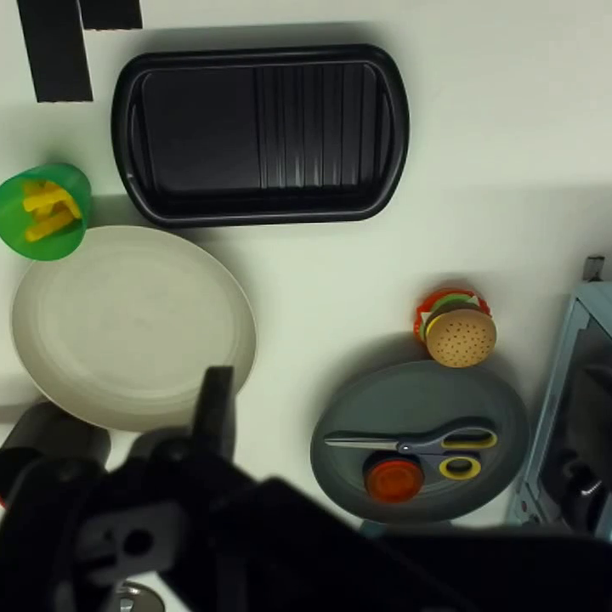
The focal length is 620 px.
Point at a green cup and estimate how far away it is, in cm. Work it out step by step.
Location: (9, 213)
Edges: (41, 165), (41, 260)
Size in the image = 260 - 165 = 95 px
Actual size ≈ 8.1 cm
Distance = focal length × actual size / size in the image = 620 × 8.1 / 95 = 52.9 cm
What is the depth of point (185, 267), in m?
0.625
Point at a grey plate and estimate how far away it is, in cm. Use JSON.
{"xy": [422, 383], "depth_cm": 69.4}
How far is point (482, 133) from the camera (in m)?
0.564
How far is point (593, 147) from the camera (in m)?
0.571
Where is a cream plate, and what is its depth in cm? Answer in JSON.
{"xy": [133, 326], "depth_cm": 66.2}
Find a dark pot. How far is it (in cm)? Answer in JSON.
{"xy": [60, 433], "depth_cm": 66.6}
